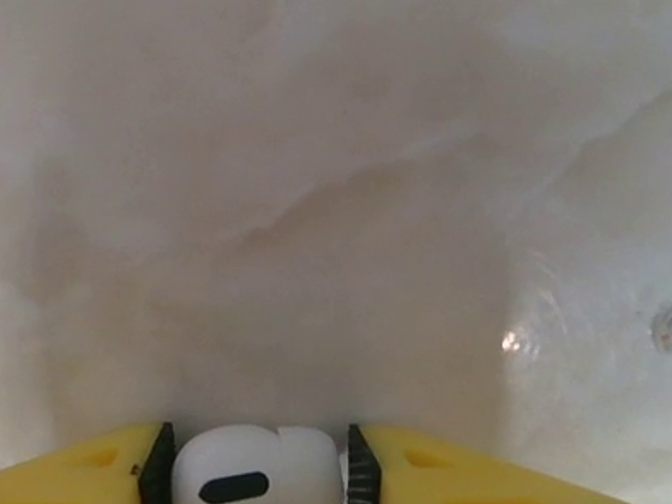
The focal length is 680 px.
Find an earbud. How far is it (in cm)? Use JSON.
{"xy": [249, 484], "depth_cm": 8.3}
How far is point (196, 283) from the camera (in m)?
0.086
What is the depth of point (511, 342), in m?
0.086
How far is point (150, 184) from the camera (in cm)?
8.2
